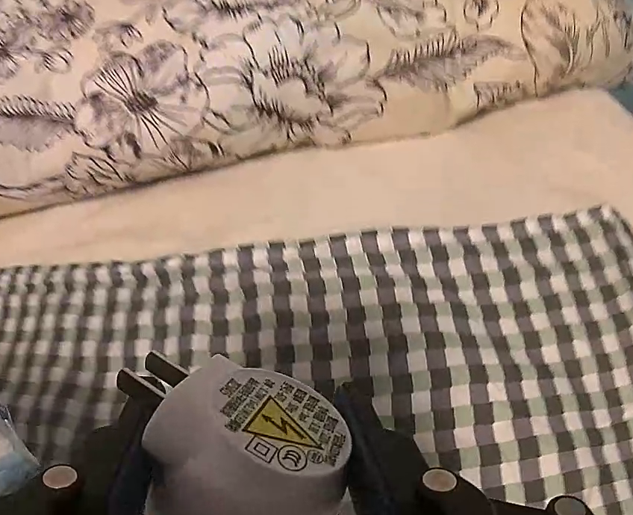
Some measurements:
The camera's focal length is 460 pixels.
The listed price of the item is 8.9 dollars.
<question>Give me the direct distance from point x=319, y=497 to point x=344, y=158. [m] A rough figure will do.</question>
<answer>Roughly 0.30 meters.</answer>
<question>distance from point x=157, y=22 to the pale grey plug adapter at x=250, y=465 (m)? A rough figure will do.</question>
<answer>Roughly 0.34 meters.</answer>
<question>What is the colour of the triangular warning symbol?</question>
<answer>The triangular warning symbol is yellow with a black outline.</answer>
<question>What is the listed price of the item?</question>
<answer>The listed price of the item is 8.9 dollars.</answer>
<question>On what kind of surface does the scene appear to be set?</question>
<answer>A bed with a checked cloth</answer>
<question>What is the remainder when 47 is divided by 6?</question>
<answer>Five</answer>
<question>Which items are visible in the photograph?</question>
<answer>Plug adapter, gripper jaws, checked cloth, floral pillow, pale sheet</answer>
